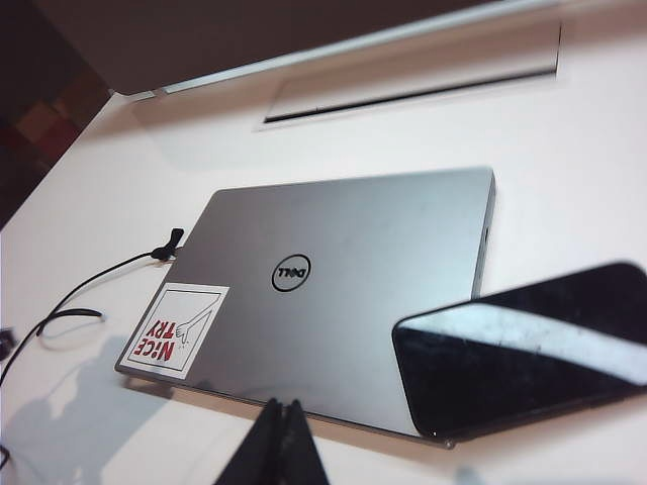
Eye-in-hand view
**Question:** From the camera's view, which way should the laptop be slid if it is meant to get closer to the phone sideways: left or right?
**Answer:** right

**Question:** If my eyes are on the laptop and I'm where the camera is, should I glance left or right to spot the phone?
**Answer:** right

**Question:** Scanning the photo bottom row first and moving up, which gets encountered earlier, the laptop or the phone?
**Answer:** the phone

